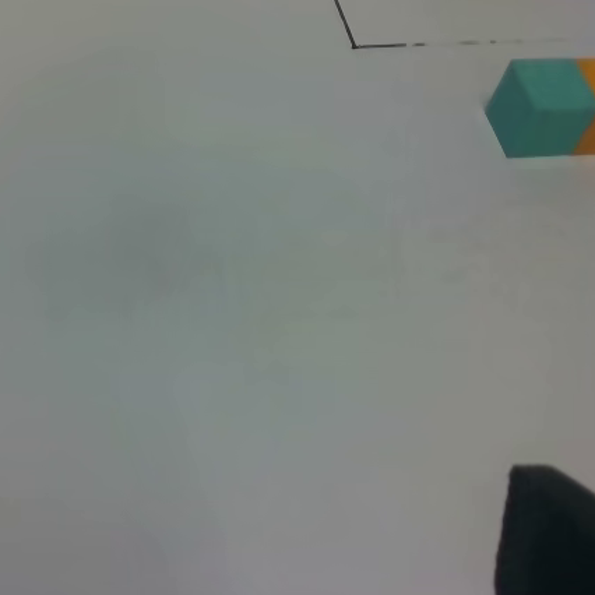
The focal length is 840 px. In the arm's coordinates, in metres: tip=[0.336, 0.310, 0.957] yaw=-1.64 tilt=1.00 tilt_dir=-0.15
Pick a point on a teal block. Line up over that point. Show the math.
Teal block: pixel (538, 106)
Where the gripper would land: below the picture
Offset right in the picture ~ 0.206 m
Offset up in the picture ~ 0.297 m
Picture right, in the arm's axes = (cos(yaw), sin(yaw)) = (cos(-1.64), sin(-1.64)) = (-0.069, -0.998)
Picture up, in the arm's axes = (-sin(yaw), cos(yaw)) = (0.998, -0.069)
Move = offset right * picture right + offset up * picture up = 0.206 * (-0.069, -0.998) + 0.297 * (0.998, -0.069) = (0.282, -0.226) m
Goal = tip + move = (0.336, 0.310) + (0.282, -0.226) = (0.618, 0.084) m
Length of the move = sqrt(0.282**2 + (-0.226)**2) = 0.361 m
Lined up to begin with (within 0.02 m)? 0.361 >= 0.02, so no
